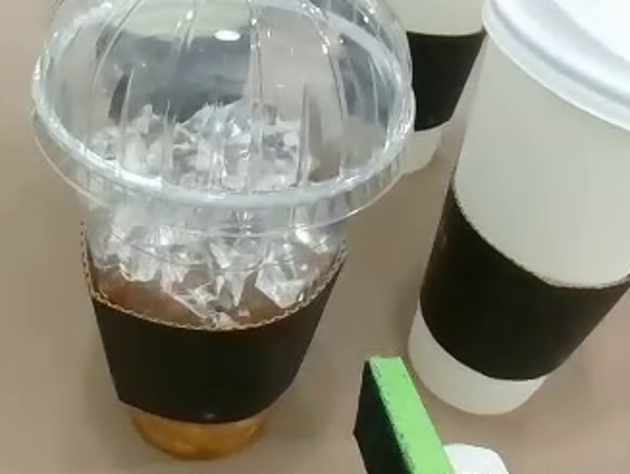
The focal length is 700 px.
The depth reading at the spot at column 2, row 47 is 0.409 m.
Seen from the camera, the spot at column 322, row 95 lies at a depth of 0.138 m.
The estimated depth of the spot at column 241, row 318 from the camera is 0.172 m.
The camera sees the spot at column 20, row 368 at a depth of 0.254 m.
